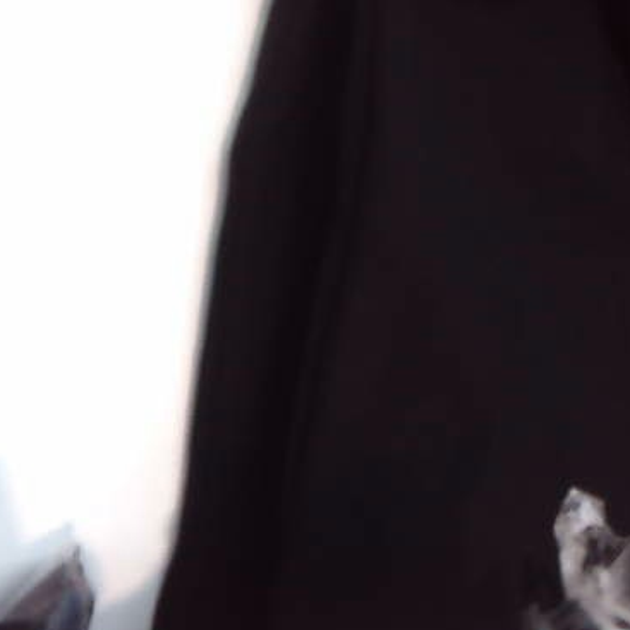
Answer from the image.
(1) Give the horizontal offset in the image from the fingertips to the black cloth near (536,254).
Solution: Looks like 4.3 cm to the right.
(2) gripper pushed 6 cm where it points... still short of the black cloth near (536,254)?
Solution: yep
